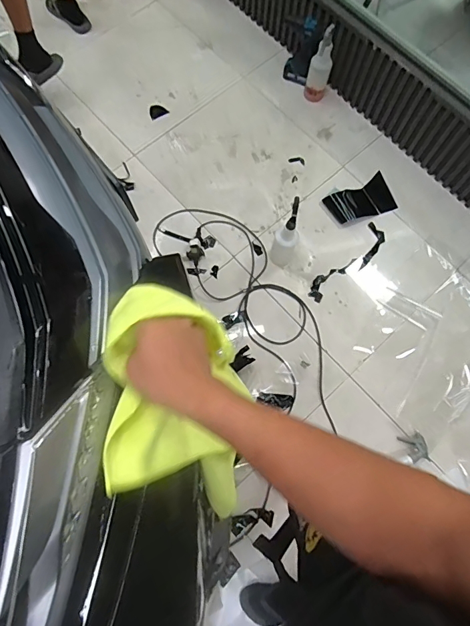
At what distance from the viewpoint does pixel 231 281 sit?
4.912ft

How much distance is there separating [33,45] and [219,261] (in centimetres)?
103.5

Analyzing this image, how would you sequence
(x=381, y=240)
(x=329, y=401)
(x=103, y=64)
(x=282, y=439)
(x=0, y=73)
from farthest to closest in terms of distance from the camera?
(x=103, y=64)
(x=381, y=240)
(x=329, y=401)
(x=0, y=73)
(x=282, y=439)

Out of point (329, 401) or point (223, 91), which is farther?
point (223, 91)

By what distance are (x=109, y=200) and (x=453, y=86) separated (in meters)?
1.415

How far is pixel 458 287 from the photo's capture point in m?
1.524

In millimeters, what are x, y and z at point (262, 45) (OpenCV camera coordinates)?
(122, -1183, 1792)

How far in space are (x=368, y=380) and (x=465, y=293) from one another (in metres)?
0.514

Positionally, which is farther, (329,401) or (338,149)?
(338,149)

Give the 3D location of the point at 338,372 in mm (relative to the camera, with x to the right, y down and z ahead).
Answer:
(358, 205, 1410)

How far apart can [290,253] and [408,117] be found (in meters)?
0.695

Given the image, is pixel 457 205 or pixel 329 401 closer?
pixel 329 401

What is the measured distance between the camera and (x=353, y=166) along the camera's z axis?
166.9 cm

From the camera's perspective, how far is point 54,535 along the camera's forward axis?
370mm

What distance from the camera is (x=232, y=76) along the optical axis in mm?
1724

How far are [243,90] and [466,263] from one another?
115.2cm

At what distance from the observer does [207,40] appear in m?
1.781

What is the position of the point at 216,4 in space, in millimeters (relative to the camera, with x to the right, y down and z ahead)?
(-85, -1424, 1872)

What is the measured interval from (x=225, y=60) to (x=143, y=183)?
679 millimetres

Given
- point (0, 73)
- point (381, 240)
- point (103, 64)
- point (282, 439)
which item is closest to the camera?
point (282, 439)

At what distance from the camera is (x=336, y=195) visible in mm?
1600

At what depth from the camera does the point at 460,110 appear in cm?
139.8

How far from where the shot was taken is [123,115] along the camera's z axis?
1.680 meters
